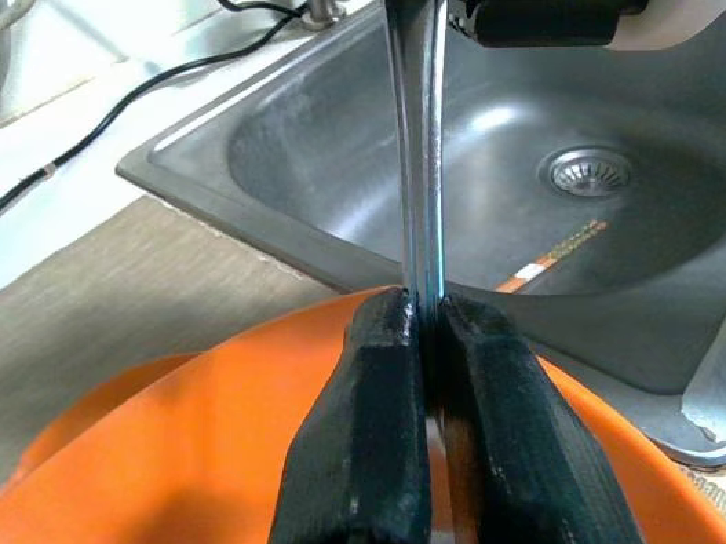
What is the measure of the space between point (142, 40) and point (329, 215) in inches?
8.86

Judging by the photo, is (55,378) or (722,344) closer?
(722,344)

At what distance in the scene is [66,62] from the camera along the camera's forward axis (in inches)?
17.45

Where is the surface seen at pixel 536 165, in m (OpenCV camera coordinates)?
(0.199, -0.120, 0.626)

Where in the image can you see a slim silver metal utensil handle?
(416, 149)

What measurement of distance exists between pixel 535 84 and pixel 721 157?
22.0 centimetres

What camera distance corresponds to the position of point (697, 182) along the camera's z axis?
0.555 metres

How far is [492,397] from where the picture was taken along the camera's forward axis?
0.219 feet

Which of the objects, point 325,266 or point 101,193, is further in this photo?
point 101,193

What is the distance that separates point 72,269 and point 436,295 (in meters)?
0.308

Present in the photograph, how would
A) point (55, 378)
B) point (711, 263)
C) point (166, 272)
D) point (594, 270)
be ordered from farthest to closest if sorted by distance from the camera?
1. point (594, 270)
2. point (166, 272)
3. point (55, 378)
4. point (711, 263)

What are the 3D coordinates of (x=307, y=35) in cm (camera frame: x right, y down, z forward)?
(-5.3, -22.9, 53.9)

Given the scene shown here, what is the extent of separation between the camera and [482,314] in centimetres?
8.7

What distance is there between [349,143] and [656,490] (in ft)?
1.540

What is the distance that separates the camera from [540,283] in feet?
1.655

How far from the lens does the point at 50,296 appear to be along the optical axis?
32.6 centimetres

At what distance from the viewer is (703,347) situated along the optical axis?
0.705 ft

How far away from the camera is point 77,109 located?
453 mm
